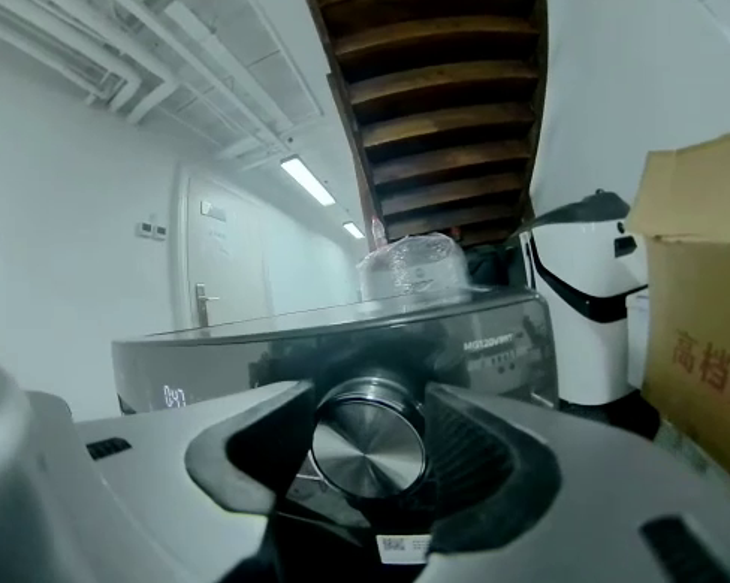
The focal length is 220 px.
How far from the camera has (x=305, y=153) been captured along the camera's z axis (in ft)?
7.364

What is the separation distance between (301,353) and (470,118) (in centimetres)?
161.6

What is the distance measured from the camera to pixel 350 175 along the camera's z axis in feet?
9.365

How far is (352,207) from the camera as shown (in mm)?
3859

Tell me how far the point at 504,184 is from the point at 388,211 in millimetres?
957

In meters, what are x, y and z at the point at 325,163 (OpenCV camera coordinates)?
(-0.492, -1.568, 2.506)

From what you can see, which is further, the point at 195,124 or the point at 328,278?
the point at 328,278

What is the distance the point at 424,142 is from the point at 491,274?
1.057 metres

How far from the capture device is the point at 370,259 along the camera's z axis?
1040 mm

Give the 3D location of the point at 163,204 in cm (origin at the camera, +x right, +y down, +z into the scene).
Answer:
(-140.3, -58.7, 119.5)

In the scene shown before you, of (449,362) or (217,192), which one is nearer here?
(449,362)

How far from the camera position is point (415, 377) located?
10.9 cm

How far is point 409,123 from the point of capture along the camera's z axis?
1163 millimetres

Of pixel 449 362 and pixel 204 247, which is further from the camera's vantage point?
pixel 204 247

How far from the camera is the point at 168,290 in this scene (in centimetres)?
121.4

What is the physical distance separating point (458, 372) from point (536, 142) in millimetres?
1839

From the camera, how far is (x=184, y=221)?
1362 mm

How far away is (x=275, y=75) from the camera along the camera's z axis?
3.935ft

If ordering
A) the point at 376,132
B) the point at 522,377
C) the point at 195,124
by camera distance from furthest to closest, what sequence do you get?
1. the point at 195,124
2. the point at 376,132
3. the point at 522,377

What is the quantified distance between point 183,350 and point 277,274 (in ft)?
8.223

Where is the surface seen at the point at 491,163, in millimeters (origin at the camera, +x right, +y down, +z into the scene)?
(903, -903, 1339)

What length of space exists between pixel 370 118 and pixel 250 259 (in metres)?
1.657

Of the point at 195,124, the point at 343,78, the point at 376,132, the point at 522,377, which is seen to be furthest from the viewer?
the point at 195,124
